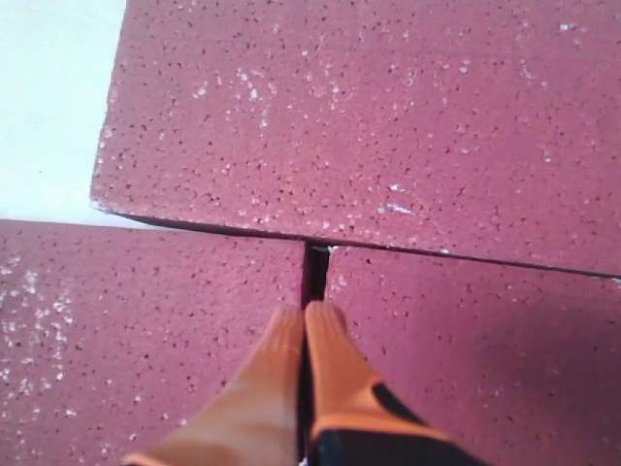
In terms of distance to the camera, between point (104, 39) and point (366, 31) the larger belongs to point (104, 39).
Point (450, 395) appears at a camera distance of 7.0 inches.
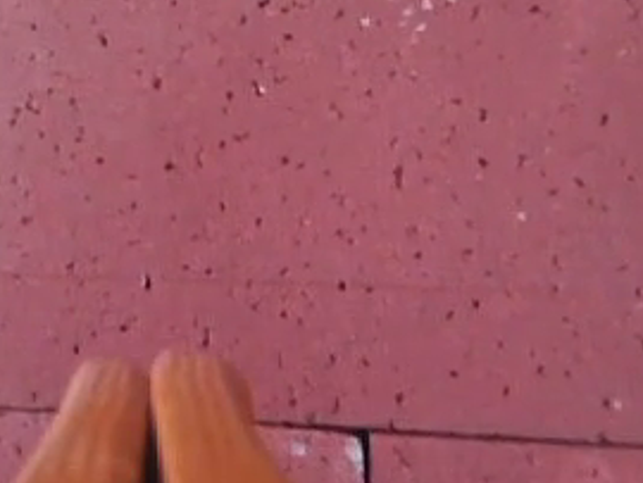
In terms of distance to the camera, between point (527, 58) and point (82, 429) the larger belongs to point (527, 58).
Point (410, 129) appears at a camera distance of 9.5 inches.
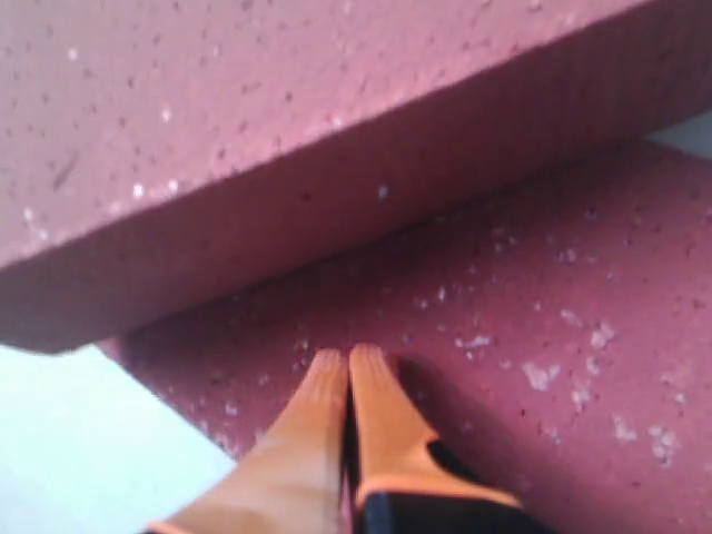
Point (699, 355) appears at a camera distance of 4.5 inches.
